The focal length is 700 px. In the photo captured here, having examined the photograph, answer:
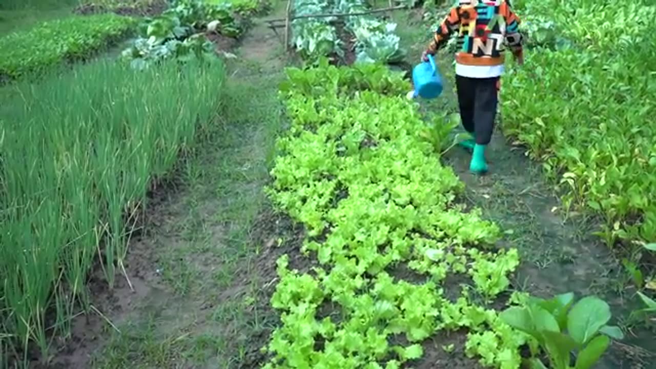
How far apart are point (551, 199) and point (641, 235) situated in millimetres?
868

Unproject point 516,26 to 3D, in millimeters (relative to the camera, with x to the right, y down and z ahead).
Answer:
(1211, -1013, 4531)

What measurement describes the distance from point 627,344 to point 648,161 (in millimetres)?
1464

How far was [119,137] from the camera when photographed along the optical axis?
4.59 meters

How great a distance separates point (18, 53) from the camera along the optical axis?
27.3 feet

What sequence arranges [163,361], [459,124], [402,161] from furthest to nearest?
[459,124] → [402,161] → [163,361]

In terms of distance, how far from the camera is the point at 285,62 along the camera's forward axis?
823cm

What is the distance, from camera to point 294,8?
35.8 ft

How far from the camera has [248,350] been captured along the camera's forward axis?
2900 mm

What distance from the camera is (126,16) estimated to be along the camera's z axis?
12.2 m

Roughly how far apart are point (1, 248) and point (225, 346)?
991 millimetres

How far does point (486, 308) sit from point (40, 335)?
1833 millimetres

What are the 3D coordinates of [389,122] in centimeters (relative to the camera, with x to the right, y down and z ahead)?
(45, -45, 518)

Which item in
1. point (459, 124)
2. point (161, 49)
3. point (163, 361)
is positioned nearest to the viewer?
point (163, 361)

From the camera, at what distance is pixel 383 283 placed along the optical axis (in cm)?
303

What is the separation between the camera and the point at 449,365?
2.69 m

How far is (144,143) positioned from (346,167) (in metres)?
1.25

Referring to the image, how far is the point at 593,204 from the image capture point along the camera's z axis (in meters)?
3.77

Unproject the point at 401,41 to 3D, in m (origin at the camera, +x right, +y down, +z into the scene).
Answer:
(0.94, -1.84, 9.07)

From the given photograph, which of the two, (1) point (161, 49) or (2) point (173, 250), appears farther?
(1) point (161, 49)

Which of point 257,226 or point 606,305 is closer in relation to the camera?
point 606,305

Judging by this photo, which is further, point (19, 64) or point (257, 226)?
point (19, 64)

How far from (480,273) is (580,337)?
0.76 m
